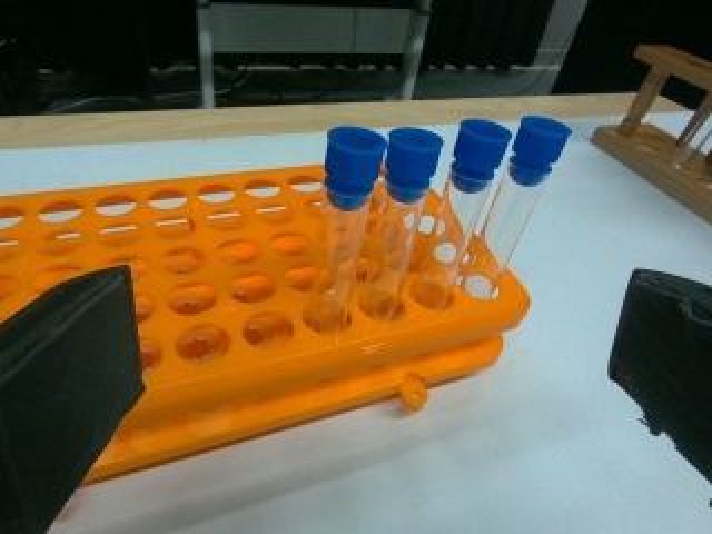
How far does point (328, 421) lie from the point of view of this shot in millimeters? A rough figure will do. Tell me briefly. I'd estimate 199 mm.
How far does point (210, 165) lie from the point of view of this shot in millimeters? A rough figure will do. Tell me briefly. I'd estimate 335 mm.
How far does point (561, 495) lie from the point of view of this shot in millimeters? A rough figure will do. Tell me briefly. I'd estimate 191 mm.
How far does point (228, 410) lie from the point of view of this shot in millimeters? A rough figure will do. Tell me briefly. I'd estimate 169 mm.
